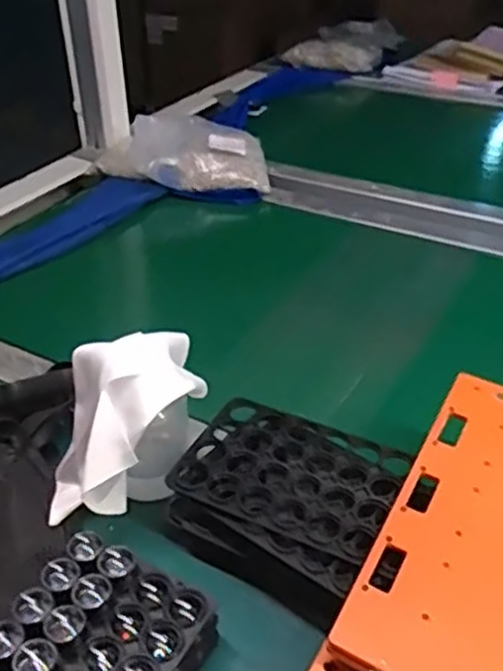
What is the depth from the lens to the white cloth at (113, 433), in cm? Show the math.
Edges: (145, 333), (119, 515)
Real span parallel to the image plane ≈ 12.8 cm
Span in pixels = sqrt((145 - 119)^2 + (515 - 333)^2) = 184 px
Focal length ≈ 720 px
Depth = focal length * real span / span in pixels = 720 * 12.8 / 184 = 50.1 cm
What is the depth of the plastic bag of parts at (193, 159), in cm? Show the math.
Edges: (96, 163), (267, 170)
Real span parallel to the image plane ≈ 24.3 cm
Span in pixels = sqrt((267 - 96)^2 + (170 - 163)^2) = 171 px
Depth = focal length * real span / span in pixels = 720 * 24.3 / 171 = 102.3 cm
